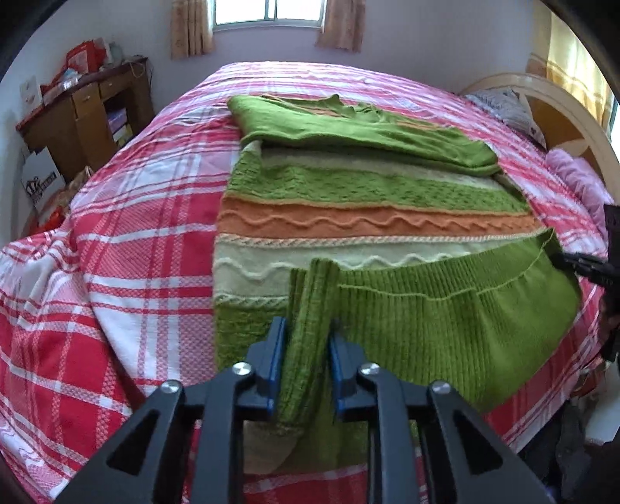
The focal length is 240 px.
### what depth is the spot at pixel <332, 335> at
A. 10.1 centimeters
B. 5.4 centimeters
A

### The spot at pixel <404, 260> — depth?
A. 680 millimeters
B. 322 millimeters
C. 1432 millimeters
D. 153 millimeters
D

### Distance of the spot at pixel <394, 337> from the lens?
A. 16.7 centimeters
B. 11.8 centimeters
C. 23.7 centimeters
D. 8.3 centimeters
B

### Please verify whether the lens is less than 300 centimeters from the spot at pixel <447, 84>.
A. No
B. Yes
B

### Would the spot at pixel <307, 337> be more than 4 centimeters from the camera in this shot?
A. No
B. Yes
B

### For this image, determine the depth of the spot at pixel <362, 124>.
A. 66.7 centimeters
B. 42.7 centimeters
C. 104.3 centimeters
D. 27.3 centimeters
D

